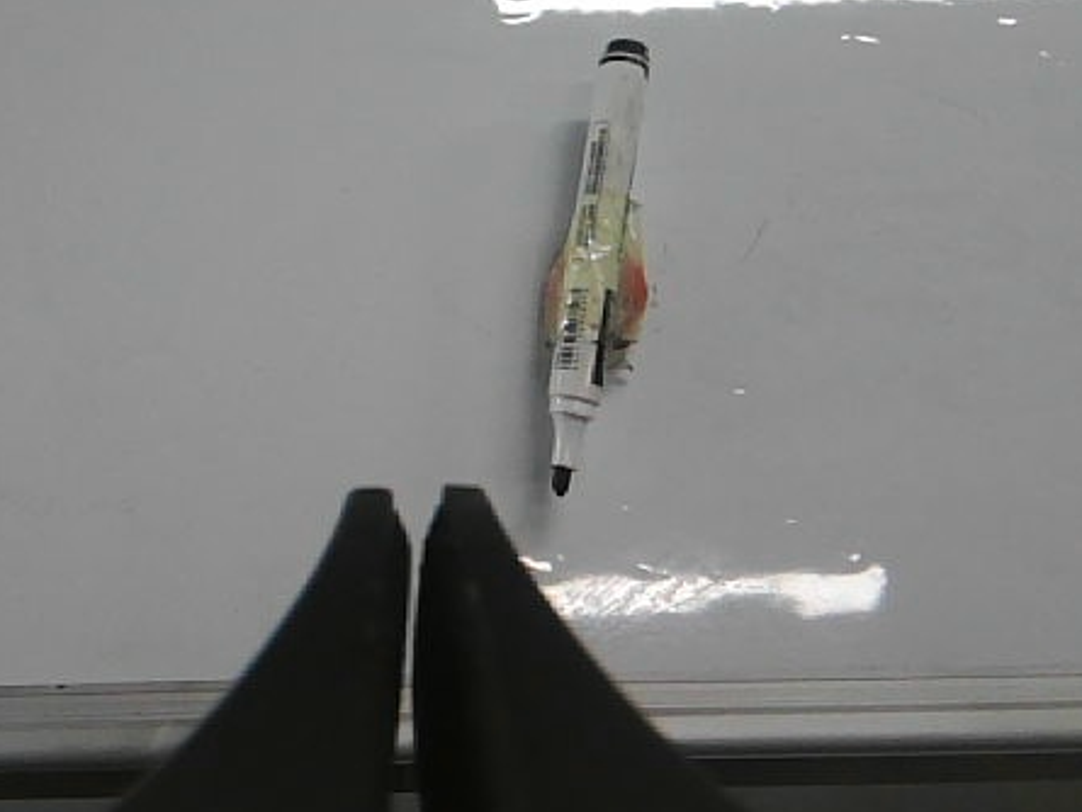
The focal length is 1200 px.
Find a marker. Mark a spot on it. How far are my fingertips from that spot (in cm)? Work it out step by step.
Where the fingertips would meet: pixel (411, 574), depth ~ 11.6 cm
Marker: pixel (594, 244), depth ~ 34.3 cm
Forward = object depth - fingertip depth = 34.3 - 11.6 = 22.7 cm
Right of the fingertips ~ 5.2 cm
Down from the fingertips ~ -3.0 cm
Distance = sqrt(forward**2 + right**2 + down**2) = sqrt(22.7**2 + 5.2**2 + (-3.0)**2) = 23.5 cm
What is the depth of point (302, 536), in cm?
33.4
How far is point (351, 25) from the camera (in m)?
0.395
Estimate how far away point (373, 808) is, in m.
0.066
